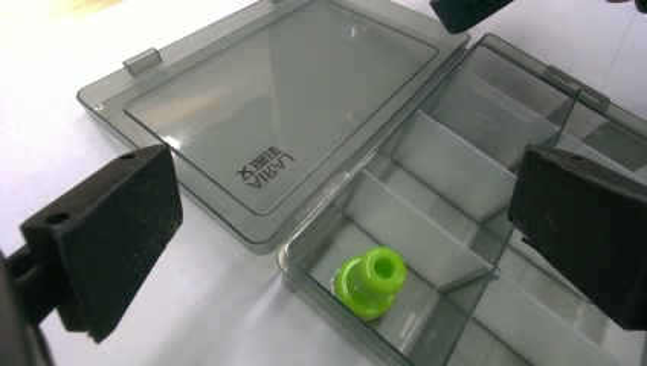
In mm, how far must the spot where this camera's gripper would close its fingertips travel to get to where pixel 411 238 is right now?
60

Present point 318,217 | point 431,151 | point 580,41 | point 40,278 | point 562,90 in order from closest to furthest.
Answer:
point 40,278, point 318,217, point 431,151, point 562,90, point 580,41

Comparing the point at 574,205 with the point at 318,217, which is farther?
the point at 318,217

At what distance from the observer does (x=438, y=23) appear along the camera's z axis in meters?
0.279

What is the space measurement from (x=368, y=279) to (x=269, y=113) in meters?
0.120

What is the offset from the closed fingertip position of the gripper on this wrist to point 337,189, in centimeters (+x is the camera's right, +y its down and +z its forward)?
(0.1, 0.7, 2.2)

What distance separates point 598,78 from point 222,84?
0.307 meters

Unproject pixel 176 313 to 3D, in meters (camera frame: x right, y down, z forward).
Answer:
(-0.061, 0.054, 0.137)

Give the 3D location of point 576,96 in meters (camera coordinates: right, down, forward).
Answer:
(0.147, -0.050, 0.191)

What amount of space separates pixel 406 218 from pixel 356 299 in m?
0.039

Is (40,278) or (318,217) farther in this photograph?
(318,217)

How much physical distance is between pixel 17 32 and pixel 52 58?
0.031 meters

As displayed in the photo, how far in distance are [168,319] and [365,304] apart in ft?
0.265

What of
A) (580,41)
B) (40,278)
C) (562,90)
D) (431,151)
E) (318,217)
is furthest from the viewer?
(580,41)

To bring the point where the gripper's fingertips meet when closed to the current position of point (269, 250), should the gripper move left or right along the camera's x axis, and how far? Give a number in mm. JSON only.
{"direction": "left", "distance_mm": 30}

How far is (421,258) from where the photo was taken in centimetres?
15.2

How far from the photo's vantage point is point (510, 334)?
0.474 ft

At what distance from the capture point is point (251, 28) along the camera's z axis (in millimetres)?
234

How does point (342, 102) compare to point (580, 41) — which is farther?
point (580, 41)

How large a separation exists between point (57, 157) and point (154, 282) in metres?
0.083

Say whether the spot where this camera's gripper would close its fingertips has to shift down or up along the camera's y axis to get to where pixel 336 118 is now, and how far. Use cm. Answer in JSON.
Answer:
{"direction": "up", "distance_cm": 3.6}

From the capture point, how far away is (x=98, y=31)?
8.21 inches

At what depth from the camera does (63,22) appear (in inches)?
8.38

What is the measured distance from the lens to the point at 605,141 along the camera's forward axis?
0.667 ft

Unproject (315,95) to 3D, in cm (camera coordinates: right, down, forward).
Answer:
(-0.5, -5.6, 21.2)

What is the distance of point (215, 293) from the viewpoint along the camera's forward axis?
0.469ft

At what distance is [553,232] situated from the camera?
76mm
